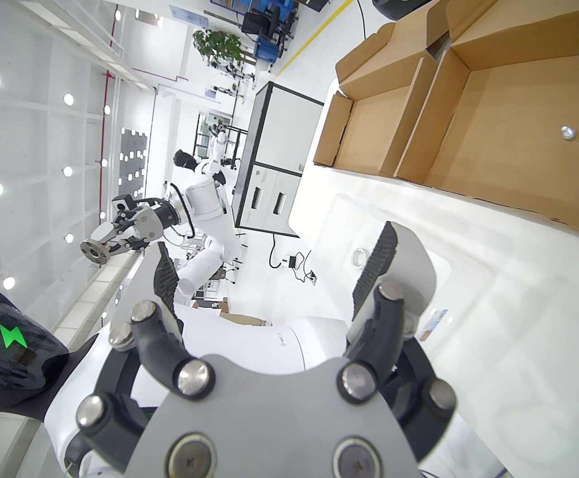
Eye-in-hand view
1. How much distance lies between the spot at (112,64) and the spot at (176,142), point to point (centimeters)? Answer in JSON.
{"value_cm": 198.6}
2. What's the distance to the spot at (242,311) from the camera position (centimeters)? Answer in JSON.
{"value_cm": 424.5}
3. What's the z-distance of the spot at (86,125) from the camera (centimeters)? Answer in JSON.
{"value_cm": 445.3}
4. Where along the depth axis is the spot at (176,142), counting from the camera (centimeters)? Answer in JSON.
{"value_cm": 574.1}
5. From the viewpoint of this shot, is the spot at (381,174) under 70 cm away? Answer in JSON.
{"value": true}
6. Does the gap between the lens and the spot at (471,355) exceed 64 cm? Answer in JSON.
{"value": false}
